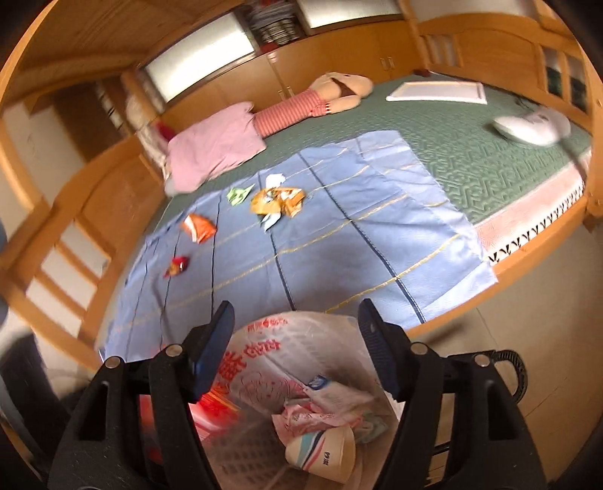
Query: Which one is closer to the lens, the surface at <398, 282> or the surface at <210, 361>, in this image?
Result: The nearer one is the surface at <210, 361>.
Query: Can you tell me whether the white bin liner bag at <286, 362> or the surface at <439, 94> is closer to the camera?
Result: The closer one is the white bin liner bag at <286, 362>.
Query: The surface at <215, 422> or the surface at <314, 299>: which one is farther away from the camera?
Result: The surface at <314, 299> is further away.
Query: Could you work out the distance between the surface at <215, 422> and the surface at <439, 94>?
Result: roughly 54.2in
